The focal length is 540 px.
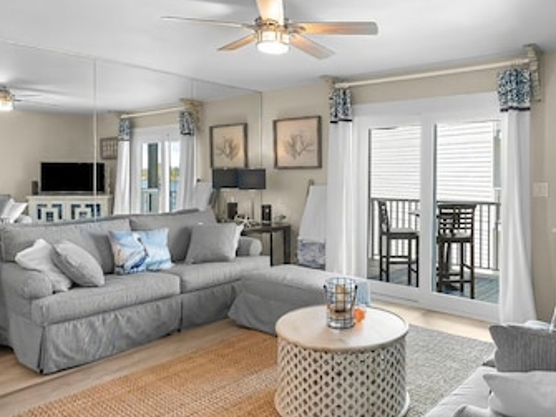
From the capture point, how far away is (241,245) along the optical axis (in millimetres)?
5195

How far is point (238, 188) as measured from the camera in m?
6.11

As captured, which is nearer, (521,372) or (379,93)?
(521,372)

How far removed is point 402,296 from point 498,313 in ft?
3.42

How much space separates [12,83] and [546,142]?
440 cm

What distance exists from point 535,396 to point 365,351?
4.04 feet

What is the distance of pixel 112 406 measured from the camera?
3.13 meters

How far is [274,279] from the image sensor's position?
4.22 metres

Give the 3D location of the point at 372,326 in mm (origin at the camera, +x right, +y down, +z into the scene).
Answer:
(536, 650, 2991)

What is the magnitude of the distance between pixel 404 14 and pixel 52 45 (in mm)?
2829

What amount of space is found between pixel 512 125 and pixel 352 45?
148 cm

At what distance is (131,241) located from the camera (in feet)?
14.8

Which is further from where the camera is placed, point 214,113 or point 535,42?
point 214,113

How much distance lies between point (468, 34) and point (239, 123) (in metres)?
3.13

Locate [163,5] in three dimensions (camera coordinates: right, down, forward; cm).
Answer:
(-69, -125, 333)

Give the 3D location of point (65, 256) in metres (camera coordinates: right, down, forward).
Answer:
(-1.44, 0.32, 3.94)

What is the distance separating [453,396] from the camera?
2.03 meters

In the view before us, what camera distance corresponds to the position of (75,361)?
374cm

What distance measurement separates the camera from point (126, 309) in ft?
13.2

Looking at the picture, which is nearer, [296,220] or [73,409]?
[73,409]

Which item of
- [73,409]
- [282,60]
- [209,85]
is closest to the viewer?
[73,409]

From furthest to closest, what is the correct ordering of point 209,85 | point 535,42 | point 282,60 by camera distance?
point 209,85, point 282,60, point 535,42

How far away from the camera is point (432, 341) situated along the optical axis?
3993 millimetres
